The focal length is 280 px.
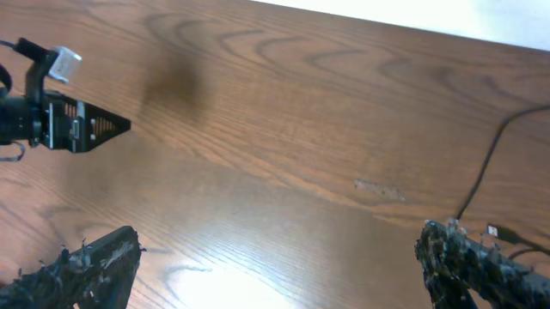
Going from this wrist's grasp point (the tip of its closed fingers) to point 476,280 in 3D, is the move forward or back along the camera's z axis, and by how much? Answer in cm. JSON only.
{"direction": "back", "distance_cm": 2.9}

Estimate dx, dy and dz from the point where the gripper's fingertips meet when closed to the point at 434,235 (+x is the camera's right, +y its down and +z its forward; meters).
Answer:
(0.049, -0.010, -0.011)

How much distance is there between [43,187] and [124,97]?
0.855 feet

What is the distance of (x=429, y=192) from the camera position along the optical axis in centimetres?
44.4

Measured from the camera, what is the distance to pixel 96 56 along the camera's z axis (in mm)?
647

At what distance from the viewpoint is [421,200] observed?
444mm

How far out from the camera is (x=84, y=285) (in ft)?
0.234

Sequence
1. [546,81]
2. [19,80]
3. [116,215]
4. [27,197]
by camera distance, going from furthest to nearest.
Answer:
[19,80] > [27,197] > [116,215] > [546,81]

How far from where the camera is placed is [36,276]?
0.065 m

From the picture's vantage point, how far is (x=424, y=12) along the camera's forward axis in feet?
1.541

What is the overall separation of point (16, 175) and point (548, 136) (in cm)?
102.0

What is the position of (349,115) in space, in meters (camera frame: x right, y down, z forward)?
(0.137, -0.067, 0.497)

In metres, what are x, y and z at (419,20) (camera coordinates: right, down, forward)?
(0.261, -0.236, 0.489)

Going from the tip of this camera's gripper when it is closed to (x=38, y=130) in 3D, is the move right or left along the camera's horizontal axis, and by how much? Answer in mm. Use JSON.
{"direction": "left", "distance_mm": 298}

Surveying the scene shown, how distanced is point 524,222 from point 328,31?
1.480 ft

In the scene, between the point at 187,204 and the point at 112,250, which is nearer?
the point at 112,250

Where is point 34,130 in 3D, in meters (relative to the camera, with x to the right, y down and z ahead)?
(-0.301, -0.028, 0.350)

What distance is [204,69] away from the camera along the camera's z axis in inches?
22.80

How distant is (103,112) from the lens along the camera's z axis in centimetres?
38.0

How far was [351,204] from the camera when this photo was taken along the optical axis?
18.26 inches

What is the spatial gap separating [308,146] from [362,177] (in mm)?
105

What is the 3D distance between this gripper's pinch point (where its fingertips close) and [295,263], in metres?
0.397

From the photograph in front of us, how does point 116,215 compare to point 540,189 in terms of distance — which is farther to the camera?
point 116,215

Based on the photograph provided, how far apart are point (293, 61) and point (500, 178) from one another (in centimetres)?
39.8

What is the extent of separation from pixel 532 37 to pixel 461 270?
0.567m

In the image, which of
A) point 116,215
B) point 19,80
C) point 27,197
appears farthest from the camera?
point 19,80

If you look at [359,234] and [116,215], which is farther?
[116,215]
